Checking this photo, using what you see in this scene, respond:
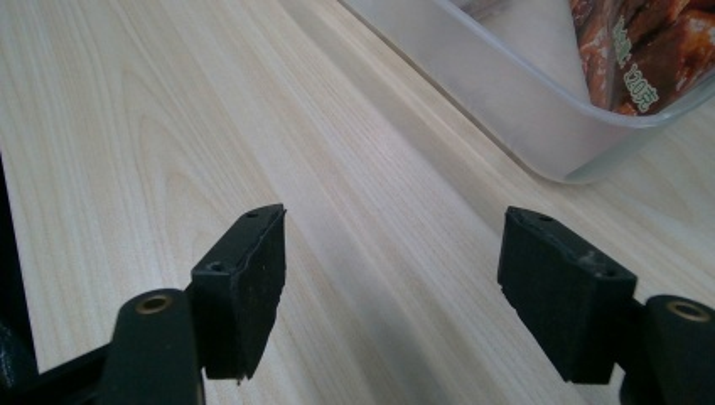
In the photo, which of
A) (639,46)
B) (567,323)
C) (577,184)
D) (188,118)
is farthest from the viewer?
(188,118)

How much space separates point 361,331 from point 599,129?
0.335 feet

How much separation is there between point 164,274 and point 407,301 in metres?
0.097

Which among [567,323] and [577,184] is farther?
[577,184]

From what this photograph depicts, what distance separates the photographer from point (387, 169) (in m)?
0.164

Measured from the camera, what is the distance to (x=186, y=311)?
0.202 feet

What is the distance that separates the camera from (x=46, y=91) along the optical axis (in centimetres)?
20.3

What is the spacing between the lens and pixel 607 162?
0.130m

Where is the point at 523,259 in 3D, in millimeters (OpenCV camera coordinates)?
(39, 13, 86)

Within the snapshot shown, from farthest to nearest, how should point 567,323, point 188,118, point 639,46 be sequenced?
point 188,118 → point 639,46 → point 567,323

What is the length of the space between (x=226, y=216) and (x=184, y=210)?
0.066 feet

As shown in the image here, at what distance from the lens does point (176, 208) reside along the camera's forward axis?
16.1cm

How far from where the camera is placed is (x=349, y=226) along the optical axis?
5.97 inches

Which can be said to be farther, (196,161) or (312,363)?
(196,161)

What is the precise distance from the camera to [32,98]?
0.659 ft

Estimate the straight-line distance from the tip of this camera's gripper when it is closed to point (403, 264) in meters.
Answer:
0.036

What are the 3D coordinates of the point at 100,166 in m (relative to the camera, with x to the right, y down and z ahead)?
(-0.124, -0.017, 0.175)

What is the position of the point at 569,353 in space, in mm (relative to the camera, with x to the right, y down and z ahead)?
(41, 29, 71)

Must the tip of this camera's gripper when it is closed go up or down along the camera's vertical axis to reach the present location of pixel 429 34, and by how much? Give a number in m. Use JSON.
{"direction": "up", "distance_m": 0.078}

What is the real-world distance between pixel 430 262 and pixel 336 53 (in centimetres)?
12.8

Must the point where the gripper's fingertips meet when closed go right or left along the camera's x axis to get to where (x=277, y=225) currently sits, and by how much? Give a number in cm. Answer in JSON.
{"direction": "left", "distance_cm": 2.8}

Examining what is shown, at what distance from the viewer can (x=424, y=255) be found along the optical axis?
144mm

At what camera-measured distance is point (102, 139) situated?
0.183 m

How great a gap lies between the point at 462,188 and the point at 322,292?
7.3 centimetres

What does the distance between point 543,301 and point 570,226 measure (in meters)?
0.082

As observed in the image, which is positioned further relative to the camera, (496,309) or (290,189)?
(290,189)

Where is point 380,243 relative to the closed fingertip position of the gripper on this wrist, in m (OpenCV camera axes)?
(0.000, 0.010, 0.035)
